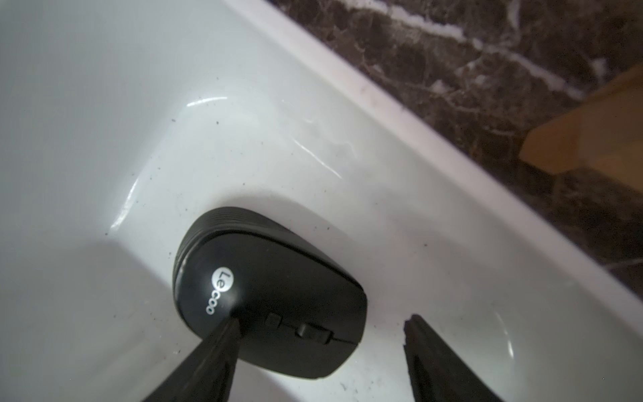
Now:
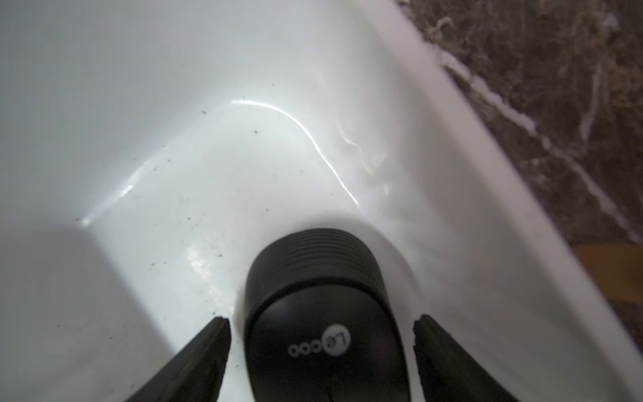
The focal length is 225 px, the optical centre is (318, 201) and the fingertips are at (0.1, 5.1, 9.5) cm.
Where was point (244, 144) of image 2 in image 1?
[212, 136]
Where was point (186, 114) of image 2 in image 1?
[159, 126]
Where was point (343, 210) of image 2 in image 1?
[305, 165]
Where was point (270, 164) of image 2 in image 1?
[236, 145]
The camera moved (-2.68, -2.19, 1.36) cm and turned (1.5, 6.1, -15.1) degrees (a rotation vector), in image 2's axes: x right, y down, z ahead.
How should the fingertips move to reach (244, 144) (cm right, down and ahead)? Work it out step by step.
In image 1: (212, 136)
Lens distortion: small
Corrected for the turn = (212, 136) rotated by (-1.5, -6.1, 15.1) degrees = (204, 109)
Shift in x = 204 − 244 = -40 px
Pixels from centre = 204 − 318 = -114 px
Depth = (focal length × move right − pixels from centre × move ahead) ÷ shift = (225 × (-2.68) − (-114) × 1.36) ÷ (-40) = (-603 − (-155.04)) ÷ (-40) = -447.96 ÷ (-40) = 11.2 cm
Right of the camera = (x − centre x) × depth ÷ focal length = (244 − 318) × 11.2 ÷ 225 = -3.7 cm
Down from the camera = (y − centre y) × depth ÷ focal length = (144 − 201) × 11.2 ÷ 225 = -2.8 cm
From the fingertips = (right, down, depth) − fingertips = (-3.7, -2.8, 11.2) − (0.1, 5.1, 9.5) = (-3.8, -7.9, 1.7) cm
Would closing now pinch that exact spot? no
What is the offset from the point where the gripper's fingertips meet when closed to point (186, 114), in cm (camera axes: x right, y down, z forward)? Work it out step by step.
In image 1: (159, 126)
Lens distortion: small
Corrected for the turn = (159, 126) rotated by (-1.5, -6.1, 15.1) degrees = (150, 82)
Shift in x = 150 − 186 = -36 px
Pixels from centre = 150 − 318 = -168 px
Depth = (focal length × move right − pixels from centre × move ahead) ÷ shift = (225 × (-2.68) − (-168) × 1.36) ÷ (-36) = (-603 − (-228.48)) ÷ (-36) = -374.52 ÷ (-36) = 10.4 cm
Right of the camera ≈ -6.2 cm
Down from the camera ≈ -3.8 cm
From the fingertips = (right, down, depth) − fingertips = (-6.2, -3.8, 10.4) − (0.1, 5.1, 9.5) = (-6.3, -8.9, 0.9) cm
Would closing now pinch that exact spot? no
